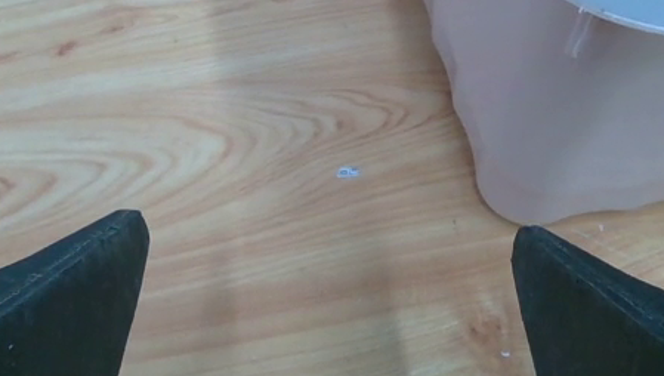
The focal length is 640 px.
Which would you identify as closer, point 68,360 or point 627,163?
point 68,360

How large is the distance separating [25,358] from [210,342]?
0.399 ft

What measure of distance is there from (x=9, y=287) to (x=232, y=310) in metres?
0.124

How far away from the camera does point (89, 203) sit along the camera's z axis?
9.33 inches

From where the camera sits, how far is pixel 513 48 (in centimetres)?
16.7

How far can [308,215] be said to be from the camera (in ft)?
0.765

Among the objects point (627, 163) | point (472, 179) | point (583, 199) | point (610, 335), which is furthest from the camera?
point (472, 179)

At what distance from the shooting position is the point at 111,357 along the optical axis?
13.0 cm

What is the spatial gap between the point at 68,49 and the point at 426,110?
0.155 meters

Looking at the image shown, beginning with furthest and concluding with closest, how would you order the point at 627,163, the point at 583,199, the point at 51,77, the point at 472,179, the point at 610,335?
the point at 51,77 > the point at 472,179 > the point at 583,199 > the point at 627,163 > the point at 610,335

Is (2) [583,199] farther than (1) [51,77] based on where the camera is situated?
No

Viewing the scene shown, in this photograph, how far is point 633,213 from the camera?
0.755ft

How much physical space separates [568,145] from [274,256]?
10.5 centimetres

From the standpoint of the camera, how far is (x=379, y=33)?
27.2 centimetres

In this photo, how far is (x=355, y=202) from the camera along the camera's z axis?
0.235m

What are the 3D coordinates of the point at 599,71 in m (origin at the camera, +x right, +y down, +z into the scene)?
(0.063, -0.027, 0.149)

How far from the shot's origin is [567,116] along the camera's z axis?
0.168m

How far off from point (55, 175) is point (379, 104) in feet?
0.420

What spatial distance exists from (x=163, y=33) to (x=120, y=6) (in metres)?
0.027

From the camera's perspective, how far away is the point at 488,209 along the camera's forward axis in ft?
0.765

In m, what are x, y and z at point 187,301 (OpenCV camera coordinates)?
(-0.049, 0.038, 0.220)

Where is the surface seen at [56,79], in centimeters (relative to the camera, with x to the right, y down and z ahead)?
(-11.5, -4.6, 26.4)
